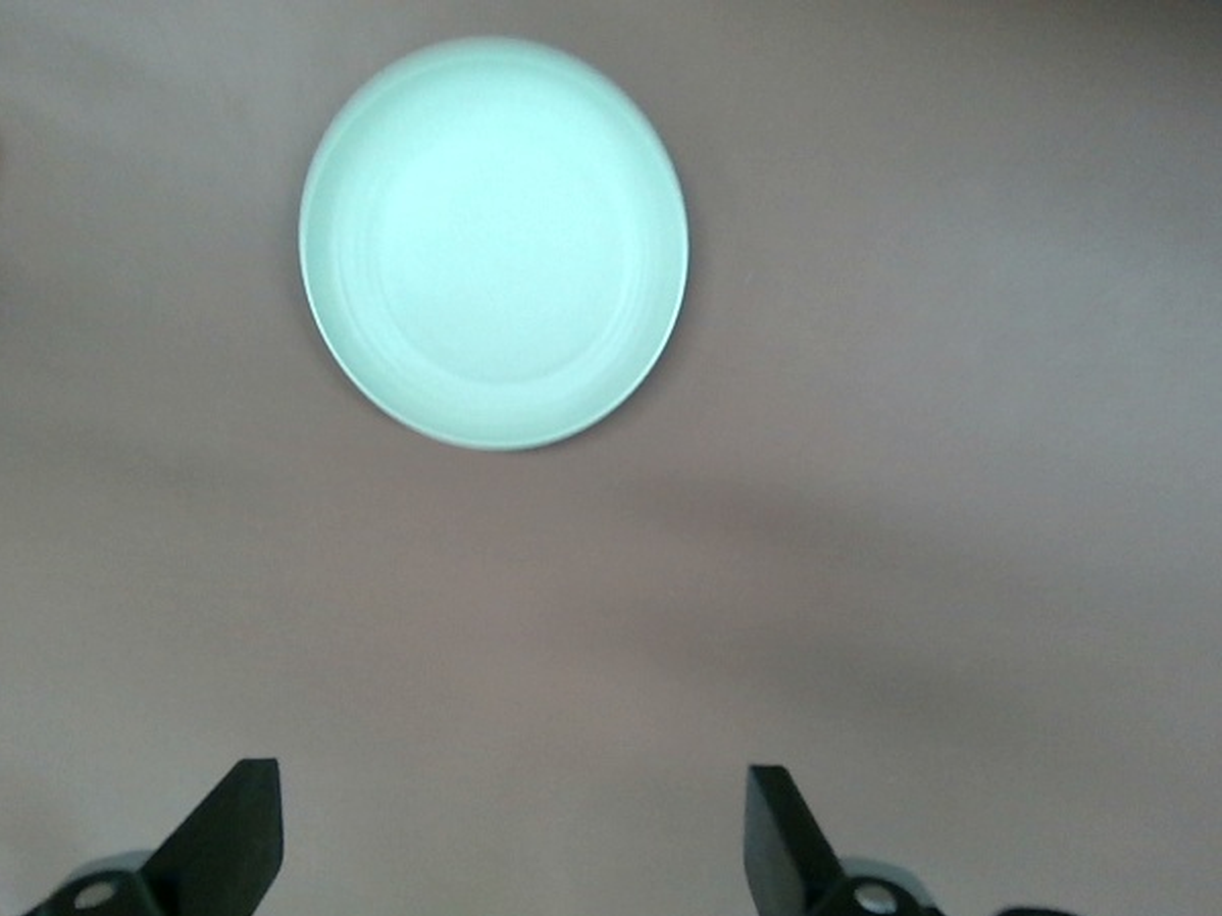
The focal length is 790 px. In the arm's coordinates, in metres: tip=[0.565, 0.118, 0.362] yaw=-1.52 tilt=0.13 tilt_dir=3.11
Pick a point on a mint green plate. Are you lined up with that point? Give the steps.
Mint green plate: pixel (494, 219)
Going straight down, the gripper lands at: (557, 451)
Error right in the image ≈ -0.034 m
Error up in the image ≈ 0.143 m
Image right, in the arm's axes = (cos(yaw), sin(yaw)) = (cos(-1.52), sin(-1.52)) = (0.051, -0.999)
Image up, in the arm's axes = (-sin(yaw), cos(yaw)) = (0.999, 0.051)
Move = error right × image right + error up × image up = -0.034 × (0.051, -0.999) + 0.143 × (0.999, 0.051) = (0.141, 0.041) m
New position = tip + move = (0.565, 0.118) + (0.141, 0.041) = (0.706, 0.159) m
Distance to move = √(0.141² + 0.041²) = 0.147 m
Lined up (within 0.02 m)? 0.147 ≥ 0.02, so no
